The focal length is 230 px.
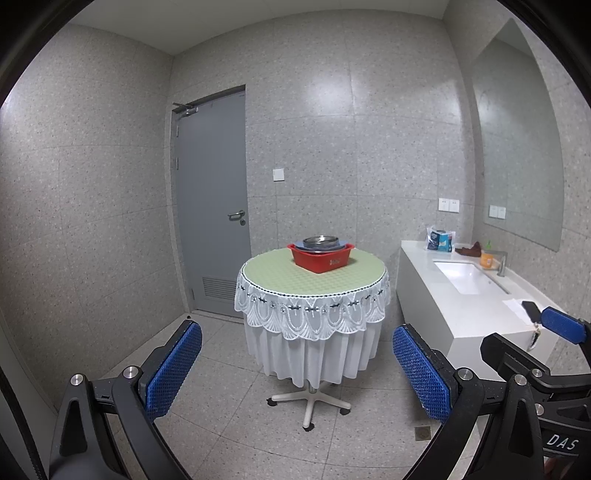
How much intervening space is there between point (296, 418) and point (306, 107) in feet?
6.597

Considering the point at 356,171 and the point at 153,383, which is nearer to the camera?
the point at 153,383

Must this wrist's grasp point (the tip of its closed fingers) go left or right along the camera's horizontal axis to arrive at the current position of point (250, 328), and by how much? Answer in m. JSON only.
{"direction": "left", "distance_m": 0.174}

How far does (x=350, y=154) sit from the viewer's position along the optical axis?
140.7 centimetres

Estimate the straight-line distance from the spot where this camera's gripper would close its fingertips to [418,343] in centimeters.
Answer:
6.9

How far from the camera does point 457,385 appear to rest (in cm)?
6.1

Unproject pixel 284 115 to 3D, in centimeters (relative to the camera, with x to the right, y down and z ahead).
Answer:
(-8.3, -102.7, 144.6)

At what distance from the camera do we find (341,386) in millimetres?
1320

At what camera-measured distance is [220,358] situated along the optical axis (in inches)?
62.87

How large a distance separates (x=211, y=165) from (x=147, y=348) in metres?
1.703

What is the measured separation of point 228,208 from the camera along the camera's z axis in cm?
183.2

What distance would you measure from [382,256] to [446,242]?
0.471 metres

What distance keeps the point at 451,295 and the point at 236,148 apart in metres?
1.746

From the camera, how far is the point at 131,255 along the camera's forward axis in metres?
1.579

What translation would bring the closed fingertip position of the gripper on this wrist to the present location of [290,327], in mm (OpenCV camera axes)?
(-18, 184, 565)

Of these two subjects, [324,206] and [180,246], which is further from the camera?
[180,246]

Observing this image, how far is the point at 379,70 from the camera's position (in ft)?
3.775

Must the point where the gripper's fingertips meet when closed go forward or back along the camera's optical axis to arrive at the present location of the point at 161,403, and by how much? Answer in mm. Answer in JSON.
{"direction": "back", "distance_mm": 66}

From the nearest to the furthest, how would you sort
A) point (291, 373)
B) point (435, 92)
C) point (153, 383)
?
point (153, 383) → point (291, 373) → point (435, 92)

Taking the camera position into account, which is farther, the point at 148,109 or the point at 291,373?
the point at 148,109

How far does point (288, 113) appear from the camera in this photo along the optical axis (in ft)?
4.709

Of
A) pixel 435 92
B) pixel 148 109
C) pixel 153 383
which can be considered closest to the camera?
pixel 153 383

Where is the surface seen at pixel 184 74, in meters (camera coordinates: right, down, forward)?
(-1.111, -1.815, 1.527)

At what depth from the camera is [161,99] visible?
157.0 centimetres

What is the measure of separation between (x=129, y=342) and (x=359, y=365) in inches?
72.60

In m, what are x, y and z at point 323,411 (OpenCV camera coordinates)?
(0.156, 0.906, 1.133)
